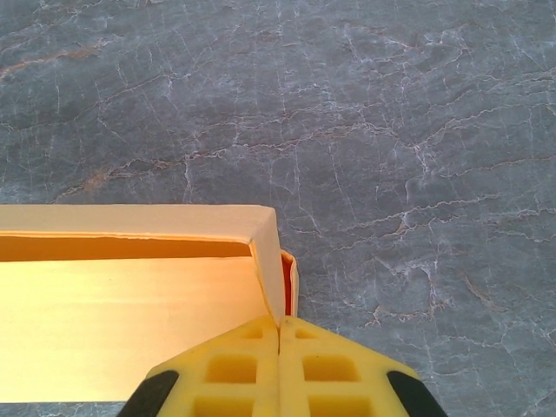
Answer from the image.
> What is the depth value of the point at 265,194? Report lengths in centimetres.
~21.1 cm
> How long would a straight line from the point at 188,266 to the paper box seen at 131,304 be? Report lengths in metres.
~0.022 m
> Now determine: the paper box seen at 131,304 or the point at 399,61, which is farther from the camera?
the point at 399,61
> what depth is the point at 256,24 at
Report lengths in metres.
~0.239 m
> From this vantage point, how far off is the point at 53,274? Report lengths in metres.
~0.101 m
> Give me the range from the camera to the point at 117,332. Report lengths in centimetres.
~10.5 cm
